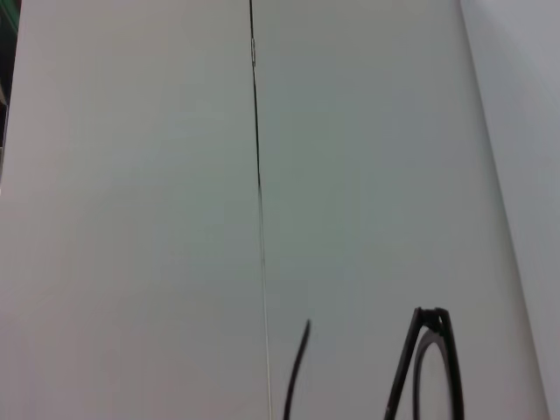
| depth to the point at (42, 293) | 63.6 cm |
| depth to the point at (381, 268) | 62.9 cm |
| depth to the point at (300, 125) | 68.5 cm |
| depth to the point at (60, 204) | 66.8 cm |
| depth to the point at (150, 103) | 70.8 cm |
